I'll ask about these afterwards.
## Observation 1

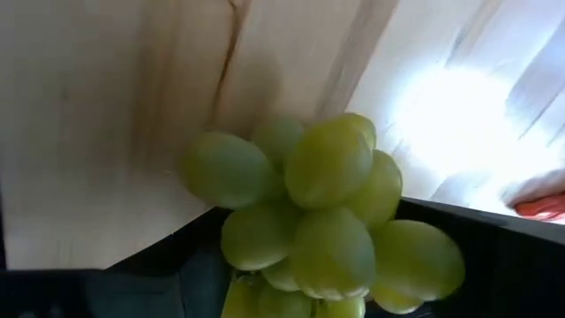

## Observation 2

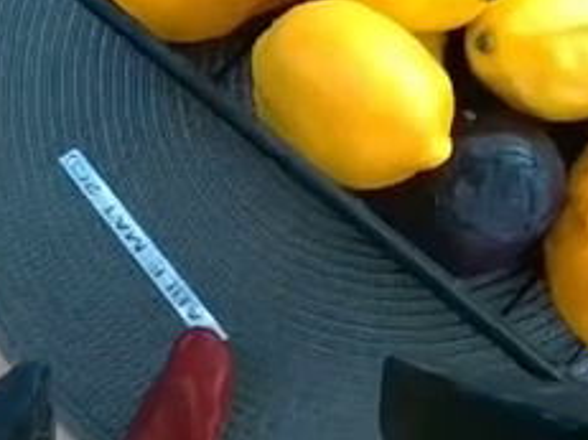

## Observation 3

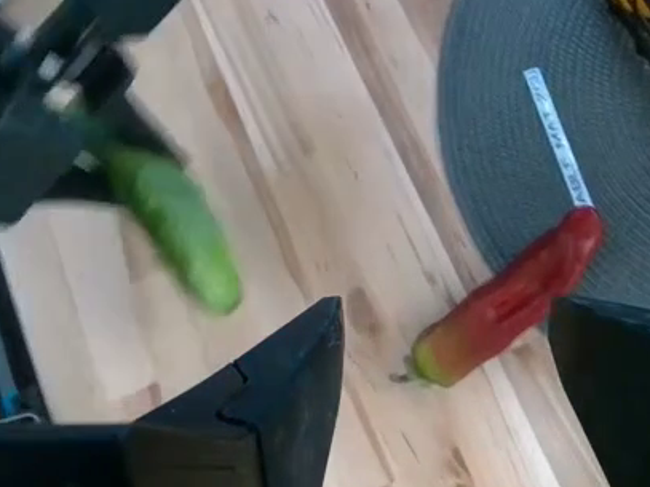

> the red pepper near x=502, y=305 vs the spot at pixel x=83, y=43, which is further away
The red pepper near x=502, y=305
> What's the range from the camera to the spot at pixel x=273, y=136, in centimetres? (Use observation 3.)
35.9 cm
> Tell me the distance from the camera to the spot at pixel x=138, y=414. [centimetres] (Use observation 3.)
38.3 cm
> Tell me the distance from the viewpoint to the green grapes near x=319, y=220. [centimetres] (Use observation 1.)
6.9 cm
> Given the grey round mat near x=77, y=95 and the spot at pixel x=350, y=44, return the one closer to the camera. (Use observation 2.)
The spot at pixel x=350, y=44
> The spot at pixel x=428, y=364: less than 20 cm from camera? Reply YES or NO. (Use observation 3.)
NO
